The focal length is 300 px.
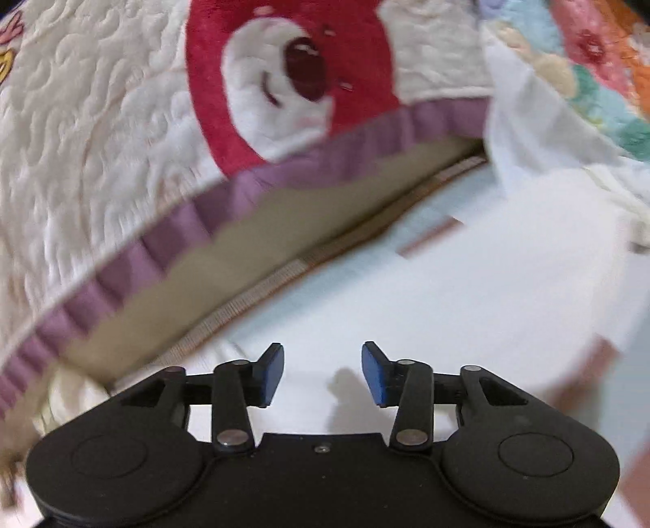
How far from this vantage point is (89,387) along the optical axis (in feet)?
0.82

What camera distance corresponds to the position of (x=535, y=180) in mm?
223

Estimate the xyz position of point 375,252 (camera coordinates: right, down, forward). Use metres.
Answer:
(0.050, -0.020, 0.254)

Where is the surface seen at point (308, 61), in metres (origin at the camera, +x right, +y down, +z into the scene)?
(-0.006, -0.150, 0.169)

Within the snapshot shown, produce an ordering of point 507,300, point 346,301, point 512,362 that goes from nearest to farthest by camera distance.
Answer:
point 512,362, point 507,300, point 346,301

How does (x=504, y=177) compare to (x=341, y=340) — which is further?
(x=504, y=177)

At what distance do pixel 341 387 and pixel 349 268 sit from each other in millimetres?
104

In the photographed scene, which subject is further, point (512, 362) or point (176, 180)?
point (176, 180)

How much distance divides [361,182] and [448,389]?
9.08 inches

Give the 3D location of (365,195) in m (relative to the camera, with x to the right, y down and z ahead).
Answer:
(0.048, -0.079, 0.284)

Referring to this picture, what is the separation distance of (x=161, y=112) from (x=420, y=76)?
23.3 cm

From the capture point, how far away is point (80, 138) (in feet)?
0.48

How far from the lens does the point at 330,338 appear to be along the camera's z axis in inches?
8.44

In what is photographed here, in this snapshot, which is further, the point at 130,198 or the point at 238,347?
the point at 238,347

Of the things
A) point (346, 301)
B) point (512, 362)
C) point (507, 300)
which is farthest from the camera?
point (346, 301)

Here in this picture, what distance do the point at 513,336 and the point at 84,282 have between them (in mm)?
337

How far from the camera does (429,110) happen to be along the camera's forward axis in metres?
0.25

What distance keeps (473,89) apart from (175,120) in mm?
289

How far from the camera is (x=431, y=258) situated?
0.23 metres

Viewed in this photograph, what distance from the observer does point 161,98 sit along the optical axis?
0.16 metres

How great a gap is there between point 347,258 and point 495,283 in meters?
0.13

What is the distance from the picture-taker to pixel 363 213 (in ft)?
0.96

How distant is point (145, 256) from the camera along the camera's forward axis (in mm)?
221
